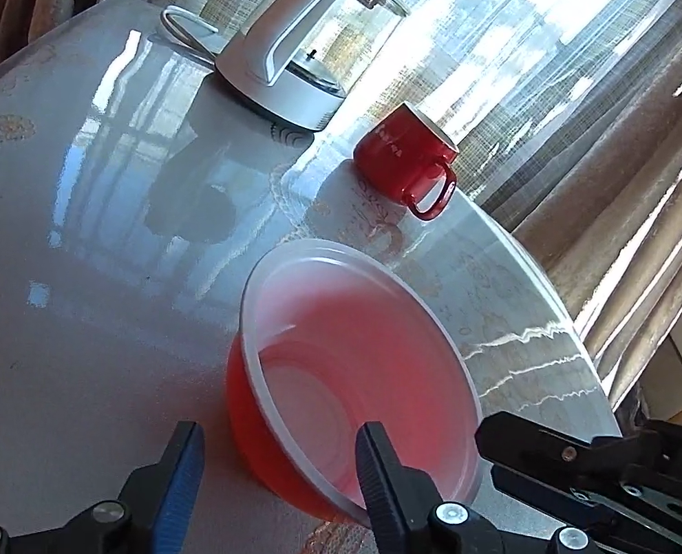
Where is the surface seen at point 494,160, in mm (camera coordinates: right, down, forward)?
(401, -304, 1018)

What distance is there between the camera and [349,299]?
18.7 centimetres

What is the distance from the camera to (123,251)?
6.64 inches

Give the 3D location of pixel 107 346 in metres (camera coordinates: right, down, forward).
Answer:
(-0.085, 0.024, 0.136)

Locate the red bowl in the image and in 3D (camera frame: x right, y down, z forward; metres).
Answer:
(356, 383), at (0.008, 0.050, 0.196)

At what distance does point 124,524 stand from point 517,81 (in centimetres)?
108.9

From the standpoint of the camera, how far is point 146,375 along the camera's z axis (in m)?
0.140

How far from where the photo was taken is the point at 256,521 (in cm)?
13.1

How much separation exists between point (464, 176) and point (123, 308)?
1.023 metres

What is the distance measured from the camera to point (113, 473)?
0.108 meters

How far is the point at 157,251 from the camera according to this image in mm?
183

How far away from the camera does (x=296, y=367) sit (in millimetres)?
190

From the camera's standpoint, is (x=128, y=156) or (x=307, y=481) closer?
(x=307, y=481)

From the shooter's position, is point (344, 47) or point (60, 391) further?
point (344, 47)

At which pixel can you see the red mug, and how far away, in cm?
(404, 156), 40.1 cm

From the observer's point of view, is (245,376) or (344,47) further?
(344,47)

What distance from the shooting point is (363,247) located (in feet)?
1.066

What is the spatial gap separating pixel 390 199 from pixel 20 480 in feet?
1.315

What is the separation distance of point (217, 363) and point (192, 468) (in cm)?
7.5
